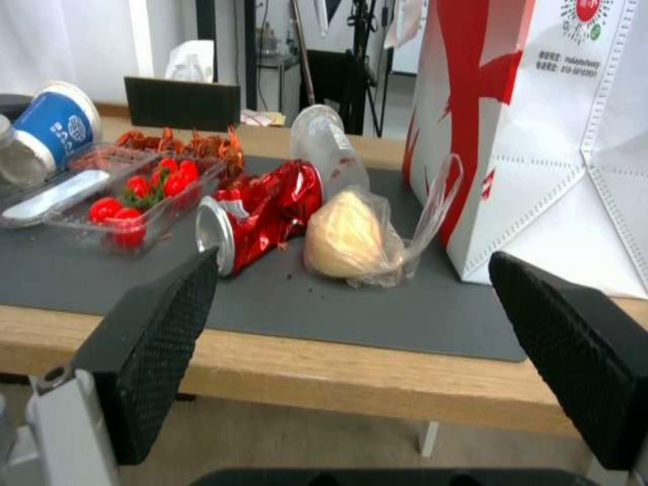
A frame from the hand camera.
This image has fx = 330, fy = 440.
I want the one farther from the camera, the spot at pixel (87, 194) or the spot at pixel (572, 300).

The spot at pixel (87, 194)

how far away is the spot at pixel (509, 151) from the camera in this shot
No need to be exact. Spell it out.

Two hundred eighty-one millimetres

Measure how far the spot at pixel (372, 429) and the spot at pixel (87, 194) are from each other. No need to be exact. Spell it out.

One thousand thirty-nine millimetres

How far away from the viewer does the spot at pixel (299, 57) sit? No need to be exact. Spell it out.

Two thousand five hundred fifty-two millimetres

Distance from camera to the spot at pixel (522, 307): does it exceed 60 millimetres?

Yes

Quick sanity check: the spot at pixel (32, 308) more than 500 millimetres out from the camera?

No

